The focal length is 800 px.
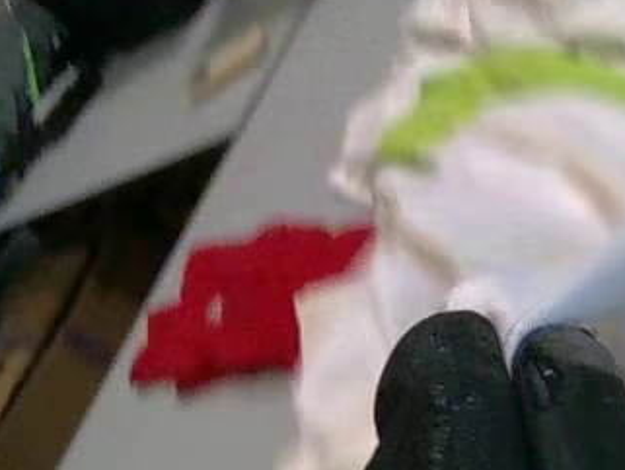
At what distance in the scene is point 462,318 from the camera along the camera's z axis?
8.7 cm

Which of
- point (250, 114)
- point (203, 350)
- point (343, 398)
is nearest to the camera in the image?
point (343, 398)

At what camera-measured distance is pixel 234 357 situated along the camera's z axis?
0.549 metres

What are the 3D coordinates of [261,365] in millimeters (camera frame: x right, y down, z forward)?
(-34, 89, 540)

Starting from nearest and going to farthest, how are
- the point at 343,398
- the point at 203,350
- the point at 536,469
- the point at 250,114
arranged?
the point at 536,469, the point at 343,398, the point at 203,350, the point at 250,114

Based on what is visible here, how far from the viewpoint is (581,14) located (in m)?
0.449

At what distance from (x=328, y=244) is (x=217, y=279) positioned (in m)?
0.141

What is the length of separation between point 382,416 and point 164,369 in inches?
21.95

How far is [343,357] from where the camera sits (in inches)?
10.60

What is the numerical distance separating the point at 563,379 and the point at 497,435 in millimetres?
10

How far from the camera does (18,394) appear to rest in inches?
49.47

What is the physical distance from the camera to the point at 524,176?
283 millimetres

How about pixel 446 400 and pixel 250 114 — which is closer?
pixel 446 400

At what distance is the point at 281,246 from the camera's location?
1.894ft

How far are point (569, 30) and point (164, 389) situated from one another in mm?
399

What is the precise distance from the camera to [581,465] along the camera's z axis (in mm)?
61

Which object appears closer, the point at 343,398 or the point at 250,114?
the point at 343,398

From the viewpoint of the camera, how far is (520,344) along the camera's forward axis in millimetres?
82

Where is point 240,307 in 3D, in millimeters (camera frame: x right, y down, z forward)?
(-51, 53, 578)

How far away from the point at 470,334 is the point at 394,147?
45.1 cm

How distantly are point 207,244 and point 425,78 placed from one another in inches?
9.59

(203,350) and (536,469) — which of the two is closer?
(536,469)

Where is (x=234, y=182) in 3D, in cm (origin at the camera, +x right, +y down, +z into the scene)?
(-7.3, -4.8, 77.8)
